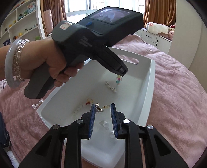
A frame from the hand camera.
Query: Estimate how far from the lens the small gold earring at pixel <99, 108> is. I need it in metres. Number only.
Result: 0.219
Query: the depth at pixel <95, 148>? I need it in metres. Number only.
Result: 0.151
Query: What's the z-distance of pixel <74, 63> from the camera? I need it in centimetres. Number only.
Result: 10.8
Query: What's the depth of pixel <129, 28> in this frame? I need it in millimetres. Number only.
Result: 75
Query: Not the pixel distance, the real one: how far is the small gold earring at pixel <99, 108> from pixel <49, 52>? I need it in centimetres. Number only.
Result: 19.1
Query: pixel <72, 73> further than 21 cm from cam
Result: no
